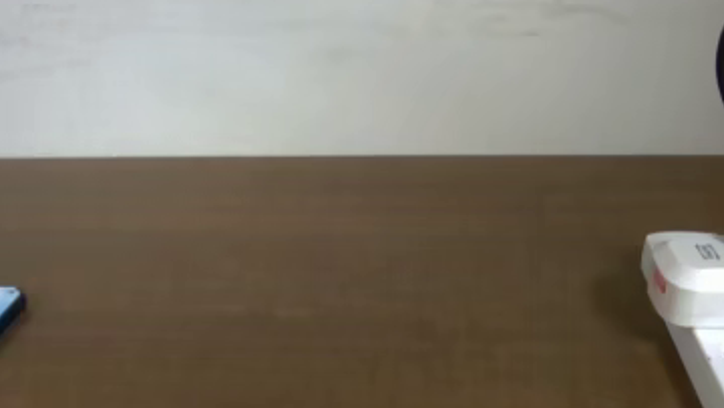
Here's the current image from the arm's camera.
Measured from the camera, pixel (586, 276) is 43.5 cm away.
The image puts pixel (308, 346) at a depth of 38.3 cm.
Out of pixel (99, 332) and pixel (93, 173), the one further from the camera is pixel (93, 173).
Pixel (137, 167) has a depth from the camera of 63.5 cm.
